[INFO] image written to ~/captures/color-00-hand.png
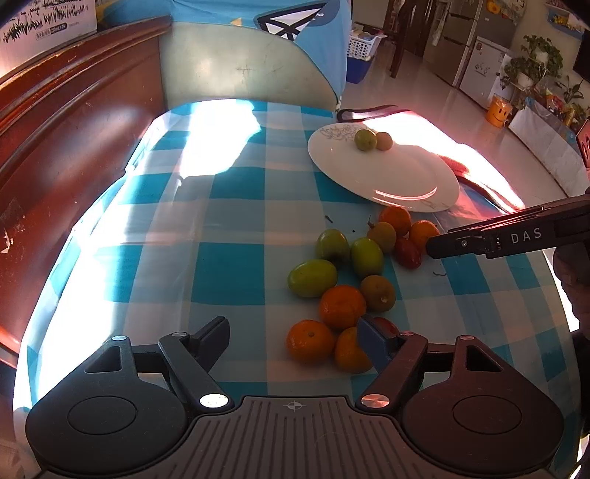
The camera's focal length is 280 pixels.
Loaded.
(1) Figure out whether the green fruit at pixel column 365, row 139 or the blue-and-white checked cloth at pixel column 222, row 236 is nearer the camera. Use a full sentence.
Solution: Checking the blue-and-white checked cloth at pixel column 222, row 236 against the green fruit at pixel column 365, row 139, the one with less depth is the blue-and-white checked cloth.
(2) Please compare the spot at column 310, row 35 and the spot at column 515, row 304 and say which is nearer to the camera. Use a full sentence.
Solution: Between the spot at column 310, row 35 and the spot at column 515, row 304, the one closer to the camera is the spot at column 515, row 304.
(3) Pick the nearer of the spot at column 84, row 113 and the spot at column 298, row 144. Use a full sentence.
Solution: In the depth comparison of the spot at column 84, row 113 and the spot at column 298, row 144, the closer one is the spot at column 84, row 113.
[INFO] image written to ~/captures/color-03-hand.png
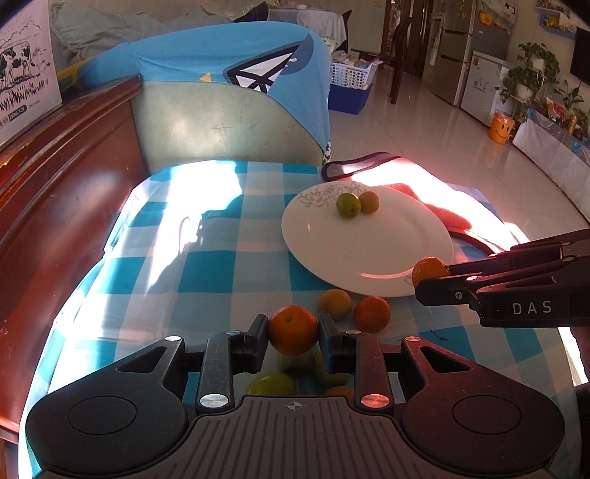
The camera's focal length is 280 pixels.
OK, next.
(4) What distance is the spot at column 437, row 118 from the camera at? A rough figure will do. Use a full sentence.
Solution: The spot at column 437, row 118 is at a depth of 189 cm.
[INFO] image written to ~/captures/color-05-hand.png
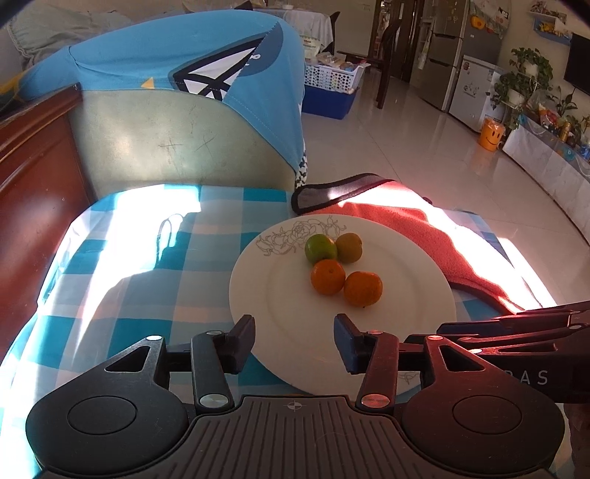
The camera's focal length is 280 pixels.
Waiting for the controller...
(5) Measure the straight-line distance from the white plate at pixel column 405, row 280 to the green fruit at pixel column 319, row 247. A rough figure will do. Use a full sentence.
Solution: A straight line from the white plate at pixel column 405, row 280 to the green fruit at pixel column 319, row 247 would be 9 cm long.
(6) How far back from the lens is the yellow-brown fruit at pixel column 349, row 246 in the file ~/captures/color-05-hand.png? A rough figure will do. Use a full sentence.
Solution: The distance between the lens and the yellow-brown fruit at pixel column 349, row 246 in the file ~/captures/color-05-hand.png is 26 cm.
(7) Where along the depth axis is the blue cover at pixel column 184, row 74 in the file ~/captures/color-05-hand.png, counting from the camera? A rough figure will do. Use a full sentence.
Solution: The blue cover at pixel column 184, row 74 in the file ~/captures/color-05-hand.png lies at roughly 24 cm from the camera.
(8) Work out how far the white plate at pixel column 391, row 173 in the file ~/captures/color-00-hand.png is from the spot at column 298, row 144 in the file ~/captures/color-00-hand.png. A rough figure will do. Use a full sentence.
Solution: The Euclidean distance from the white plate at pixel column 391, row 173 in the file ~/captures/color-00-hand.png to the spot at column 298, row 144 in the file ~/captures/color-00-hand.png measures 13 cm.
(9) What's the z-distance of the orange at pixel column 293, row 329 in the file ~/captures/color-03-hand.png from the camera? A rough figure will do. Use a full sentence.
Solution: The scene depth at the orange at pixel column 293, row 329 in the file ~/captures/color-03-hand.png is 13 cm.
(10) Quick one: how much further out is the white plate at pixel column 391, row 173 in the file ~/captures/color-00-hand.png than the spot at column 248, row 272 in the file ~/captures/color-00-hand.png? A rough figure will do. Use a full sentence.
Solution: Relative to the spot at column 248, row 272 in the file ~/captures/color-00-hand.png, the white plate at pixel column 391, row 173 in the file ~/captures/color-00-hand.png is further back by 10 cm.
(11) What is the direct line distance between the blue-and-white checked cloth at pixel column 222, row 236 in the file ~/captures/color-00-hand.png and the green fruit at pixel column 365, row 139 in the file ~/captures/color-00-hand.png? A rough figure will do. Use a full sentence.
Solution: Going straight from the blue-and-white checked cloth at pixel column 222, row 236 in the file ~/captures/color-00-hand.png to the green fruit at pixel column 365, row 139 in the file ~/captures/color-00-hand.png covers 23 cm.
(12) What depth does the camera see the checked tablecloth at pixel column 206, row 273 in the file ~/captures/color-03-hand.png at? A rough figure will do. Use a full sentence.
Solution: The estimated depth of the checked tablecloth at pixel column 206, row 273 in the file ~/captures/color-03-hand.png from the camera is 27 cm.
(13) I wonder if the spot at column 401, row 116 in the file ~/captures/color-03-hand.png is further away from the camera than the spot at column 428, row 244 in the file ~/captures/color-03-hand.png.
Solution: yep
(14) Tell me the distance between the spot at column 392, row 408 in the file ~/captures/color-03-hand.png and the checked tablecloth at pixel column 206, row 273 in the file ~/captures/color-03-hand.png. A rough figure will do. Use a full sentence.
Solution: The distance separating the spot at column 392, row 408 in the file ~/captures/color-03-hand.png and the checked tablecloth at pixel column 206, row 273 in the file ~/captures/color-03-hand.png is roughly 24 cm.
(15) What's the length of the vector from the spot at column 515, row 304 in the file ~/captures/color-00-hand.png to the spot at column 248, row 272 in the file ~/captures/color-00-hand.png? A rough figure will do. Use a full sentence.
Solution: The segment joining the spot at column 515, row 304 in the file ~/captures/color-00-hand.png and the spot at column 248, row 272 in the file ~/captures/color-00-hand.png has a length of 28 cm.
